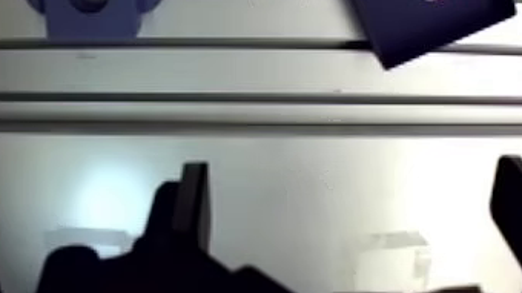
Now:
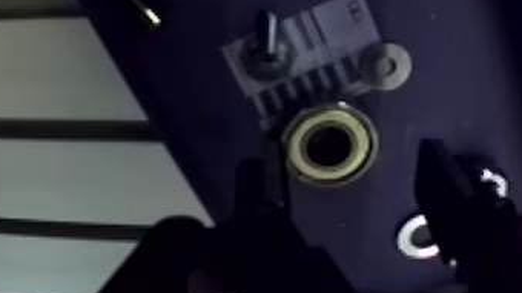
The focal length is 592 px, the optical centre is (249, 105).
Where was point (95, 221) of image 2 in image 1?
out of view
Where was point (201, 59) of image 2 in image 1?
out of view
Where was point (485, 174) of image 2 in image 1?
out of view
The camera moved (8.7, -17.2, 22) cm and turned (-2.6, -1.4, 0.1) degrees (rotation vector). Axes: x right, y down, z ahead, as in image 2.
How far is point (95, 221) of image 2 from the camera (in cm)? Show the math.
Same point in image 1: out of view, so can't triangulate
Depth by eye ≈ 23.8 cm
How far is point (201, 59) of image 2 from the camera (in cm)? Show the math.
Same point in image 1: out of view, so can't triangulate
Depth by eye ≈ 19.7 cm
